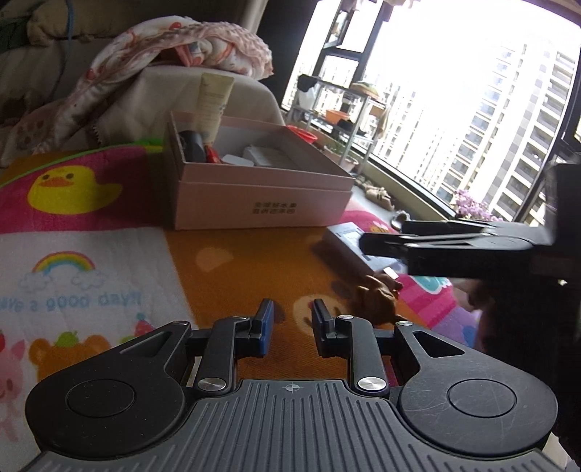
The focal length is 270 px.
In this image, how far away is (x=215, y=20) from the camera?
0.65m

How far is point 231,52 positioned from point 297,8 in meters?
0.69

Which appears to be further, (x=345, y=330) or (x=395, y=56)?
(x=395, y=56)

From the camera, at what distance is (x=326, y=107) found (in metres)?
2.61

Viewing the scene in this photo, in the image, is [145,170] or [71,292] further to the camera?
[145,170]

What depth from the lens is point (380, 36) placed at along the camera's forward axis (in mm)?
2049

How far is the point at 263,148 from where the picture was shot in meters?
0.42

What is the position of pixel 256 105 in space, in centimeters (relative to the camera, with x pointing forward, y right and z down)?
(45.4, -6.3, -24.6)

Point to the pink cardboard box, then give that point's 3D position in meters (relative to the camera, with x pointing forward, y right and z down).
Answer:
(261, 188), at (0.256, -0.028, -0.048)

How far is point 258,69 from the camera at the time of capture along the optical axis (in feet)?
1.78

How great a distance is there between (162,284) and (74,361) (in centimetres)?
9.2

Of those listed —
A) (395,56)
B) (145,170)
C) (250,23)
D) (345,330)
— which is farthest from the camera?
(395,56)

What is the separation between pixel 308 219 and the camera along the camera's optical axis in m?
0.31

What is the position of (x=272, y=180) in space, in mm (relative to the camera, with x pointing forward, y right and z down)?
(257, -17, -56)

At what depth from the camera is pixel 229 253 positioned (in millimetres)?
241

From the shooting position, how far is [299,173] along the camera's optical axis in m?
0.27

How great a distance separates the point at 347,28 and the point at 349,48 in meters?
0.25

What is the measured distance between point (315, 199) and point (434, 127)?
7.589 ft
